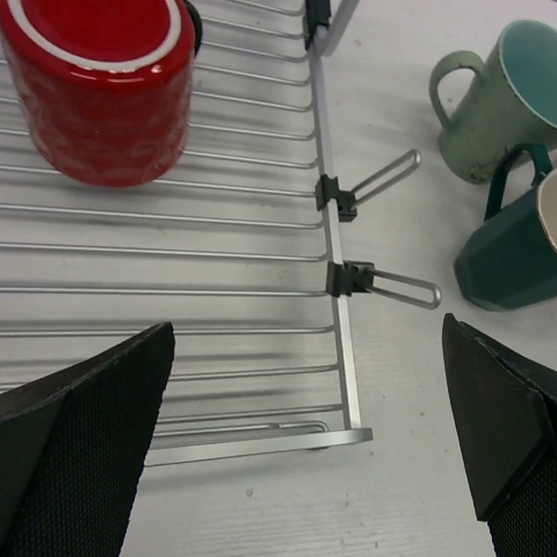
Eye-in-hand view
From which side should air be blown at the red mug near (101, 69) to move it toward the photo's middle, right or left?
left
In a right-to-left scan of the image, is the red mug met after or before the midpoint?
after
